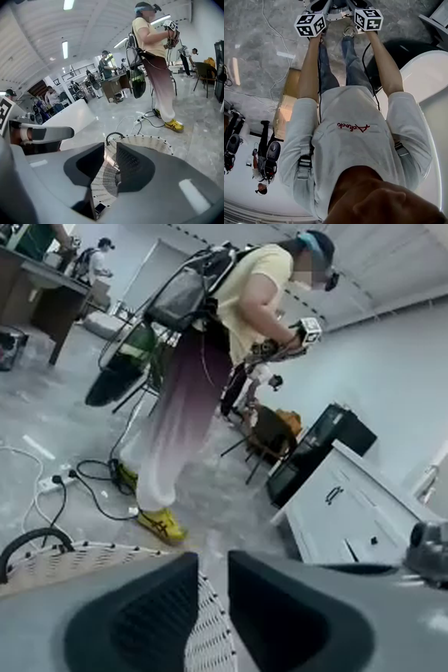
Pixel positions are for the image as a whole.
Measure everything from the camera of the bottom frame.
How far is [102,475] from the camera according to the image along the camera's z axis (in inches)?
42.79

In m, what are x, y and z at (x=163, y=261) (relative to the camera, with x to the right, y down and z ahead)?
(-1.154, -3.626, 3.685)

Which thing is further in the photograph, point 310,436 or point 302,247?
point 310,436

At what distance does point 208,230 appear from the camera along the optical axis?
3215 millimetres

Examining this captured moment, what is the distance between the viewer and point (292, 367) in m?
4.752

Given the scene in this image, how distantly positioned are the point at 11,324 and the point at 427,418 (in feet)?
10.702

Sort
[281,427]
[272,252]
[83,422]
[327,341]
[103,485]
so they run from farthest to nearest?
[327,341]
[281,427]
[83,422]
[103,485]
[272,252]

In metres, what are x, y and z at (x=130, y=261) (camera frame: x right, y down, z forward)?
(-1.815, -3.696, 3.641)

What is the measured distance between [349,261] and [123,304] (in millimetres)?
4095

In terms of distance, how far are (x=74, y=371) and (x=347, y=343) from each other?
13.029 feet

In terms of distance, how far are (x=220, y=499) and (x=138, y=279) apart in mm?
4613

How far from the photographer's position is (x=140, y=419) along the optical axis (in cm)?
187.5

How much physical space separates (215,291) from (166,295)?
0.172 m

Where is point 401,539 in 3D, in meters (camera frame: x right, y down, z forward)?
(0.702, 0.364, 0.767)

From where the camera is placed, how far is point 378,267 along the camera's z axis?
2.105 metres

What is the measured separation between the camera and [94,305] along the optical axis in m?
3.985

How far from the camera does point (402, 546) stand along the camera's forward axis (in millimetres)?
747

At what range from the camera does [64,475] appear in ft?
3.042

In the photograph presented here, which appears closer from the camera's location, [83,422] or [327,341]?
[83,422]

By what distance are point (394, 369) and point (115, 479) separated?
108.02 inches

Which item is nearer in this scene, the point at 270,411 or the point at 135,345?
the point at 135,345

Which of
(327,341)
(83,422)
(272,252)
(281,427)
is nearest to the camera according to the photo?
(272,252)

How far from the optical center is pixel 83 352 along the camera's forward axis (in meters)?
2.514
